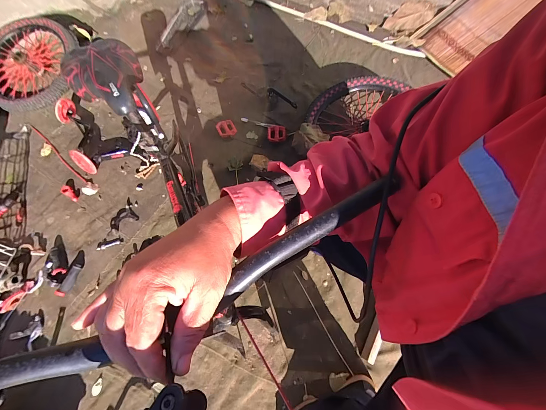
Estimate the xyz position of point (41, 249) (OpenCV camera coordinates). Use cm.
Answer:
(-82.0, 15.8, 86.7)

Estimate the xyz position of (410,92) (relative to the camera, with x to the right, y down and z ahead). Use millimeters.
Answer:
(145, -119, 259)

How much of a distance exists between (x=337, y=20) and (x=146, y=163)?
3.448 feet

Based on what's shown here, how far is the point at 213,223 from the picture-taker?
222 mm

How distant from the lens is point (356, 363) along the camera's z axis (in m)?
0.689

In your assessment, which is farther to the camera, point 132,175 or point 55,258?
point 132,175

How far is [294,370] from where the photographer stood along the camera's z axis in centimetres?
69.7

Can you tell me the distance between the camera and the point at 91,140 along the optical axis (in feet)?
3.494

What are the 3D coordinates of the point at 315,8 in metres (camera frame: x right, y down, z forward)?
(0.192, -0.878, 1.090)

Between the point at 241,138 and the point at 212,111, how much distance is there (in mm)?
211

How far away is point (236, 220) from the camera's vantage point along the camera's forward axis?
0.762 ft

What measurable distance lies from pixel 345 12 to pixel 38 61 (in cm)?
143.9

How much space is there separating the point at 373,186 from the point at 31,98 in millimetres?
1556

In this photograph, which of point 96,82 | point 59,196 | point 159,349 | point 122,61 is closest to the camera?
point 159,349

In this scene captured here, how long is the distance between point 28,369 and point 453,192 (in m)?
0.377

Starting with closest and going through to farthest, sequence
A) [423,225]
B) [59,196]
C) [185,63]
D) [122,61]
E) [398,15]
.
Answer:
[423,225] < [122,61] < [59,196] < [398,15] < [185,63]

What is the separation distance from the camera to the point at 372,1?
40.75 inches

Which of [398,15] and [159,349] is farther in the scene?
[398,15]

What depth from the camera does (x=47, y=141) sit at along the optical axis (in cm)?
108.7

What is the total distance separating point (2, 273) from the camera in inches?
32.78

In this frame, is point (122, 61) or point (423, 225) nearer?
point (423, 225)

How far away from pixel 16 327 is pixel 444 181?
117.2 centimetres

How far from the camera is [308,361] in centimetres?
70.5
